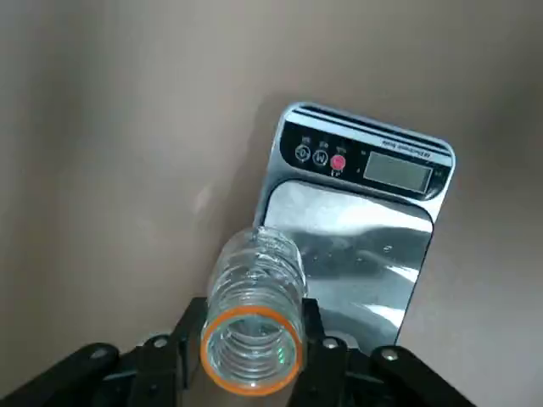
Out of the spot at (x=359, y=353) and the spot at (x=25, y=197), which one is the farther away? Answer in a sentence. The spot at (x=25, y=197) is more distant.
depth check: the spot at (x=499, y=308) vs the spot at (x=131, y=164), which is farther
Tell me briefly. The spot at (x=499, y=308), by depth.
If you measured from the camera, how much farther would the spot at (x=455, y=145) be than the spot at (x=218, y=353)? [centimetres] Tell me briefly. Around 13.7 centimeters, I think.
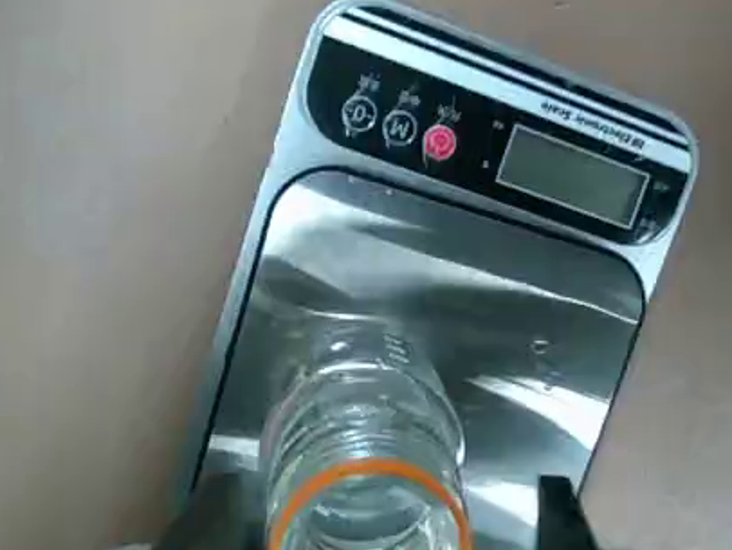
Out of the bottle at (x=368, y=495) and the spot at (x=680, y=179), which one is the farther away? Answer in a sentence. The spot at (x=680, y=179) is more distant.
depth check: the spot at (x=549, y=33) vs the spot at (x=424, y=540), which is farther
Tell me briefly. The spot at (x=549, y=33), by depth.
